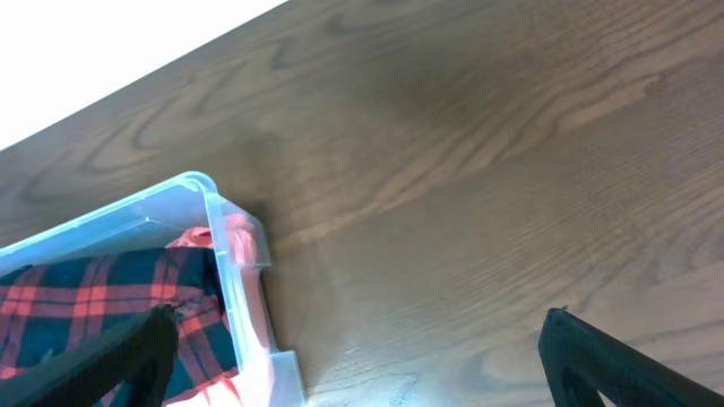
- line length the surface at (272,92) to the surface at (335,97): 9.3cm
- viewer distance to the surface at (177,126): 52.9cm
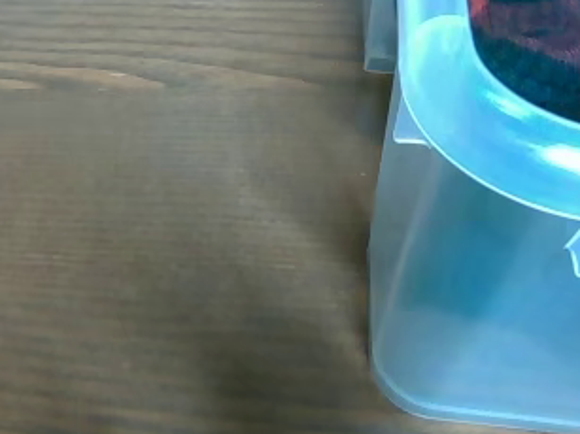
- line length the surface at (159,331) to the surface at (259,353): 3.7cm
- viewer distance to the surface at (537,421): 20.5cm
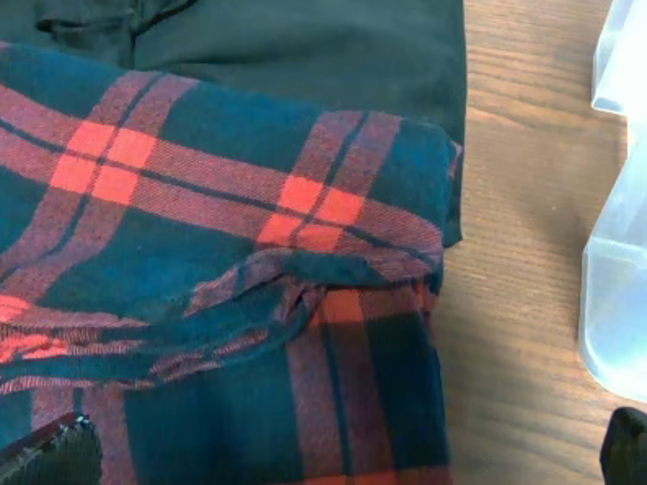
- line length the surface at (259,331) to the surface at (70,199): 8.7cm
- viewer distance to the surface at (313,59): 23.9cm
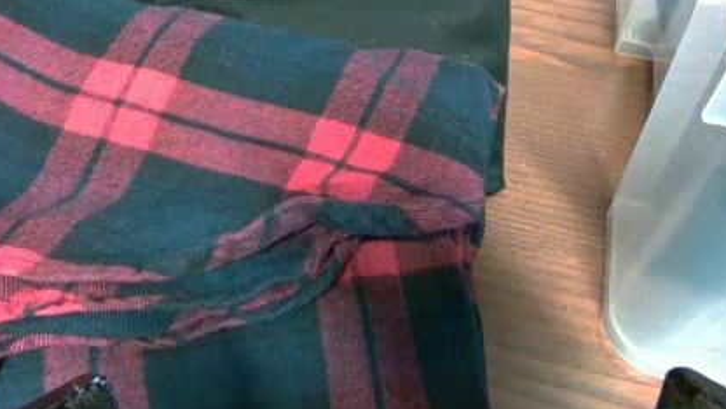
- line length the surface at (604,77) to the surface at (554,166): 6.7cm
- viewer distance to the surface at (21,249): 17.4cm
